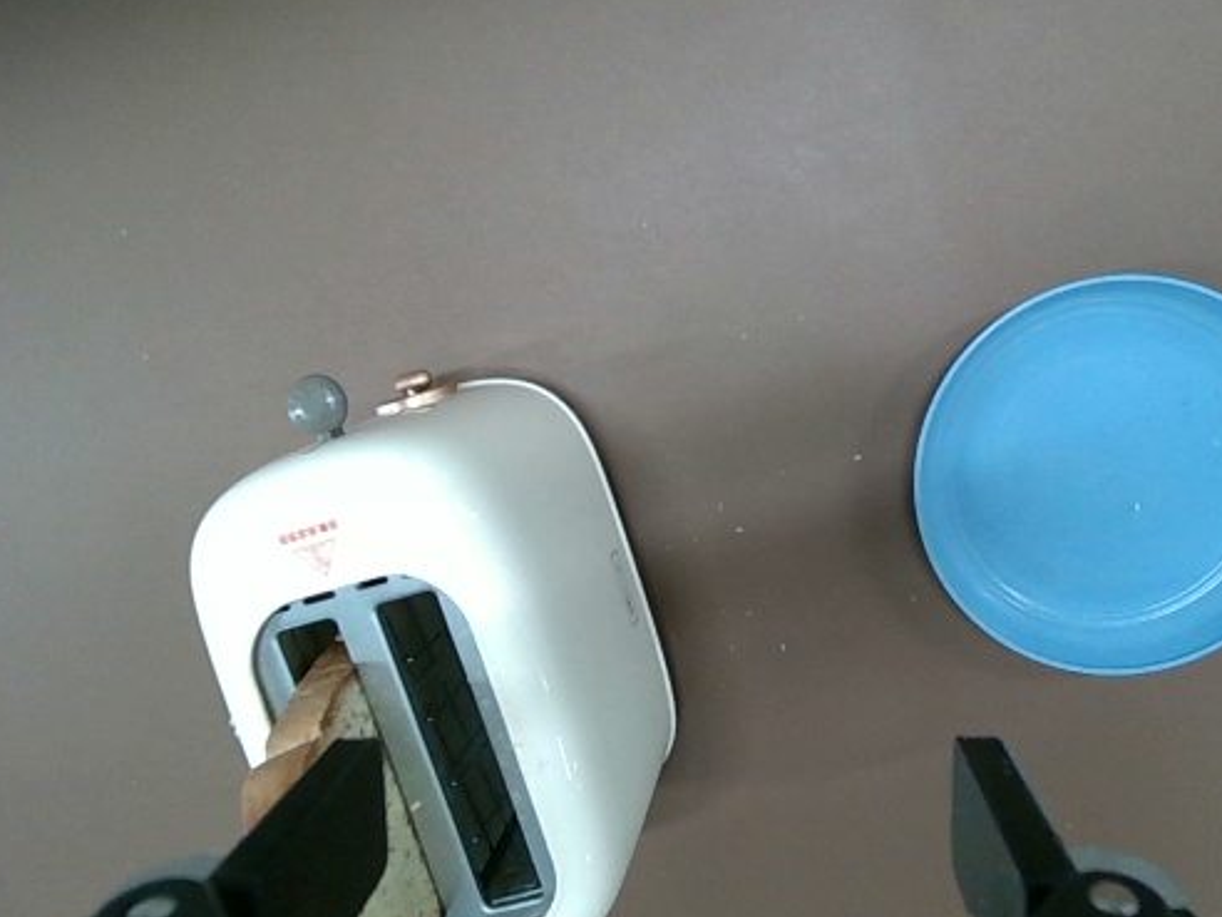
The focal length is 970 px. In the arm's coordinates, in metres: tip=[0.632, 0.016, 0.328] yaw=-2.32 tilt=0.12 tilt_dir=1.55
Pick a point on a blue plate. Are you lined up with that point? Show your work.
Blue plate: pixel (1126, 463)
Spot straight below the gripper: (774, 402)
Error right in the image ≈ 0.177 m
Error up in the image ≈ -0.030 m
Image right, in the arm's axes = (cos(yaw), sin(yaw)) = (cos(-2.32), sin(-2.32)) = (-0.681, -0.732)
Image up, in the arm's axes = (-sin(yaw), cos(yaw)) = (0.732, -0.681)
Move = error right · image right + error up · image up = 0.177 · (-0.681, -0.732) + (-0.030) · (0.732, -0.681) = (-0.142, -0.109) m
Target = tip + move = (0.632, 0.016) + (-0.142, -0.109) = (0.490, -0.093) m
Length of the move = √((-0.142)² + (-0.109)²) = 0.179 m
Lined up (within 0.02 m)? 0.179 ≥ 0.02, so no
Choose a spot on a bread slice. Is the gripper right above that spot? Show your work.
Bread slice: pixel (403, 915)
Spot straight below the gripper: (774, 402)
Error right in the image ≈ -0.126 m
Error up in the image ≈ -0.153 m
Image right, in the arm's axes = (cos(yaw), sin(yaw)) = (cos(-2.32), sin(-2.32)) = (-0.681, -0.732)
Image up, in the arm's axes = (-sin(yaw), cos(yaw)) = (0.732, -0.681)
Move = error right · image right + error up · image up = -0.126 · (-0.681, -0.732) + (-0.153) · (0.732, -0.681) = (-0.026, 0.196) m
Target = tip + move = (0.632, 0.016) + (-0.026, 0.196) = (0.606, 0.212) m
Length of the move = √((-0.026)² + 0.196²) = 0.198 m
Lined up (within 0.02 m)? 0.198 ≥ 0.02, so no
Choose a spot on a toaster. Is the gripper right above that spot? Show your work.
Toaster: pixel (445, 538)
Spot straight below the gripper: (774, 402)
Error right in the image ≈ -0.110 m
Error up in the image ≈ -0.019 m
Image right, in the arm's axes = (cos(yaw), sin(yaw)) = (cos(-2.32), sin(-2.32)) = (-0.681, -0.732)
Image up, in the arm's axes = (-sin(yaw), cos(yaw)) = (0.732, -0.681)
Move = error right · image right + error up · image up = -0.110 · (-0.681, -0.732) + (-0.019) · (0.732, -0.681) = (0.061, 0.093) m
Target = tip + move = (0.632, 0.016) + (0.061, 0.093) = (0.693, 0.109) m
Length of the move = √(0.061² + 0.093²) = 0.111 m
Lined up (within 0.02 m)? 0.111 ≥ 0.02, so no
